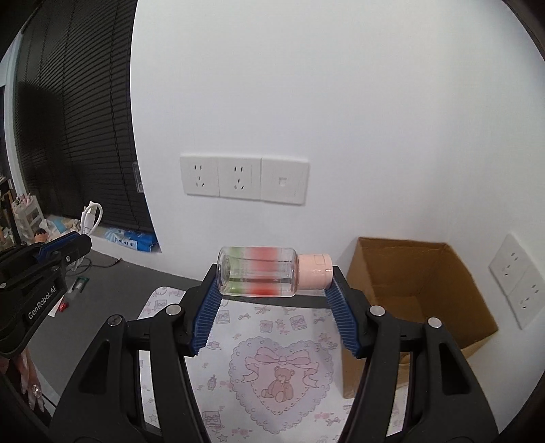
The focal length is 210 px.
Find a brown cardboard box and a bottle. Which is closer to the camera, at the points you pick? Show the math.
Brown cardboard box: pixel (419, 280), depth: about 47.2 cm
Bottle: pixel (247, 271), depth: about 10.3 cm
Depths: 10.3 < 47.2
Closer to the camera: bottle
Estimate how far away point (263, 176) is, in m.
0.384
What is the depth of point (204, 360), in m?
0.370
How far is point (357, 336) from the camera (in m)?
0.063
